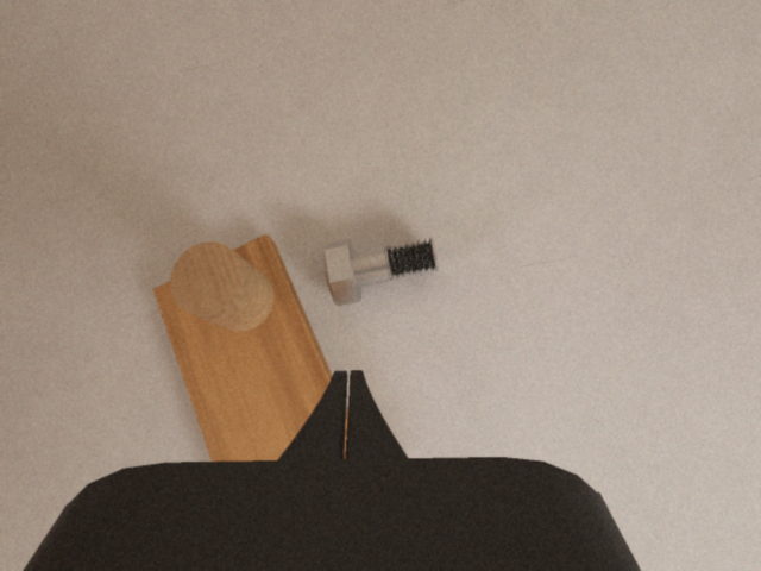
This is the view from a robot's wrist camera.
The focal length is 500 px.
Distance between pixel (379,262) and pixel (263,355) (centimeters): 7.9 cm
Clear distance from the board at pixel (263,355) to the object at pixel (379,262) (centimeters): 1.9 cm
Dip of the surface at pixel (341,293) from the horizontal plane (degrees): 60 degrees
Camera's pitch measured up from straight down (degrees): 16 degrees
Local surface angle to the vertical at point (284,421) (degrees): 90 degrees
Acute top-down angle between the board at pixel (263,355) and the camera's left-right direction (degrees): 65 degrees
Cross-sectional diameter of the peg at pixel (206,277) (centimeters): 3.5 cm
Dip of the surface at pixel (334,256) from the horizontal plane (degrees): 0 degrees
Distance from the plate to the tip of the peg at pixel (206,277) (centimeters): 4.4 cm
